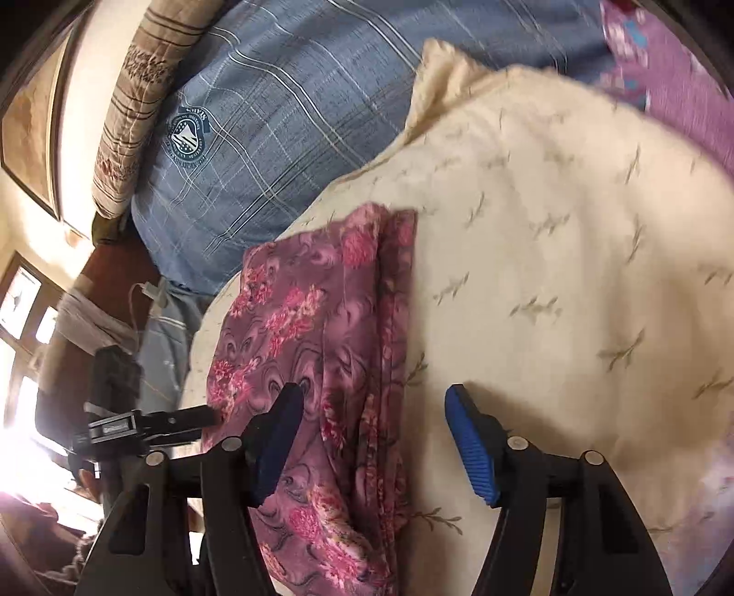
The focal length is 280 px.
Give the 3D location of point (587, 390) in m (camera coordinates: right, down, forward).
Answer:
(0.089, 0.032, 0.089)

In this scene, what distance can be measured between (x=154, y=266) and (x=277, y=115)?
0.78 m

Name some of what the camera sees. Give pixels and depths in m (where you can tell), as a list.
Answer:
- striped brown cushion [138, 96]
- pillow [574, 284]: 0.109 m

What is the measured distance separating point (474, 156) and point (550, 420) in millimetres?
199

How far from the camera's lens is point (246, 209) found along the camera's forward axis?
1.570ft

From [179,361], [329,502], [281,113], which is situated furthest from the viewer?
[179,361]

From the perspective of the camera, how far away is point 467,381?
13.2 cm

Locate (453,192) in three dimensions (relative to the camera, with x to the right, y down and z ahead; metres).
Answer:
(0.062, -0.091, 0.195)

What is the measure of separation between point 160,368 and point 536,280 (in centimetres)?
84.5

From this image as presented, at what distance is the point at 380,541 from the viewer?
99 mm

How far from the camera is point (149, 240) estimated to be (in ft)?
2.16

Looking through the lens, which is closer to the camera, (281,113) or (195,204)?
(281,113)

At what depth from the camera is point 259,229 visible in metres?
0.51

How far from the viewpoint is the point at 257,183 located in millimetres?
435

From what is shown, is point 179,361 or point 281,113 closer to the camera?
point 281,113

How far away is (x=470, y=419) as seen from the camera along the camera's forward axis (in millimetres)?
92

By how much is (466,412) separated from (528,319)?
0.191 feet

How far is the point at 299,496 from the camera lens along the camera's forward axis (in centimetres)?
11.0
